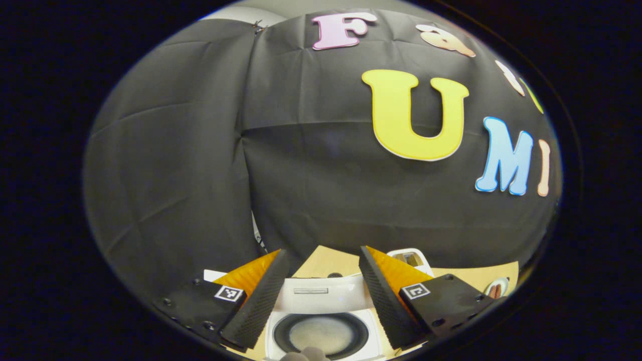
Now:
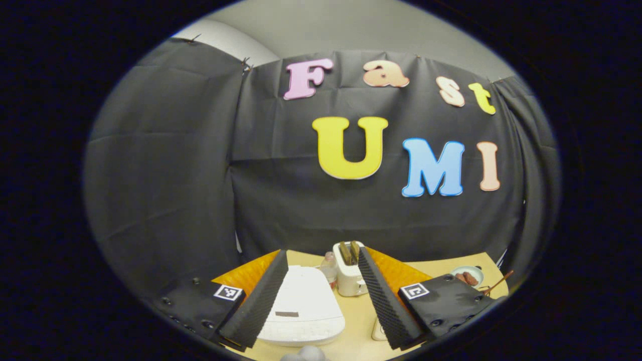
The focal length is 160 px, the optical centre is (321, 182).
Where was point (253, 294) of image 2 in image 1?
on the gripper
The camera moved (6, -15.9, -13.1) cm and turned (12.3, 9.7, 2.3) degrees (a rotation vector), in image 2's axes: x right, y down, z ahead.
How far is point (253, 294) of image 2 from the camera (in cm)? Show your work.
In image 1: it moves with the camera, so can't triangulate
Estimated depth ~ 6.7 cm
